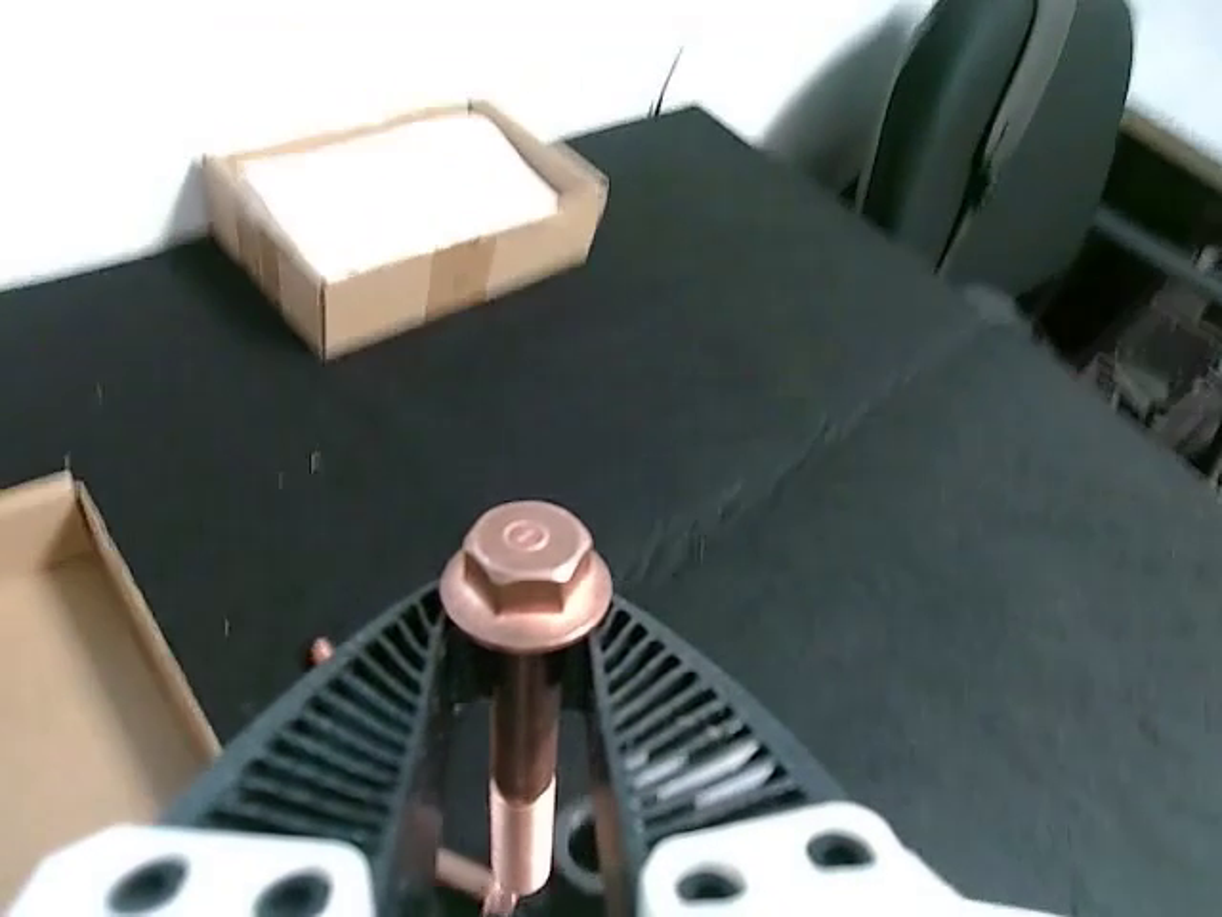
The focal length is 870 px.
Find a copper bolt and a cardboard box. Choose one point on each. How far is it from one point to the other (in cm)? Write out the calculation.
Copper bolt: pixel (527, 581), depth ~ 10.7 cm
Cardboard box: pixel (358, 310), depth ~ 44.5 cm
Gap across the image ~ 14.1 cm
Depth gap = 44.5 - 10.7 = 33.8 cm
Total distance = sqrt(gap across the image**2 + depth gap**2) = sqrt(14.1**2 + 33.8**2) = 36.6 cm
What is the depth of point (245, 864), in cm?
7.4
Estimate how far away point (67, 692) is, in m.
0.312
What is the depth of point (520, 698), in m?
0.115
